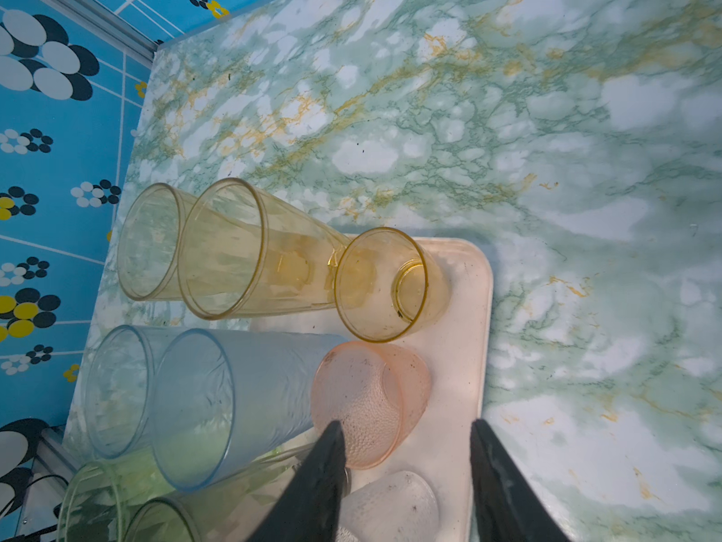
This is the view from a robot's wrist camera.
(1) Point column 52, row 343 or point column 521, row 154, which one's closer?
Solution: point column 521, row 154
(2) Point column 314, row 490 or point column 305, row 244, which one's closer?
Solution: point column 314, row 490
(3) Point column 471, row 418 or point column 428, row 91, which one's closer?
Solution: point column 471, row 418
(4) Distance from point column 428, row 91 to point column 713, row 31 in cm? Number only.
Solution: 22
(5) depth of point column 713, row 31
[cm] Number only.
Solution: 17
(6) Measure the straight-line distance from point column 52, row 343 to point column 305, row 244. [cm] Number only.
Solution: 73
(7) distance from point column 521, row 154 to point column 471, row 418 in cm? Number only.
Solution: 21
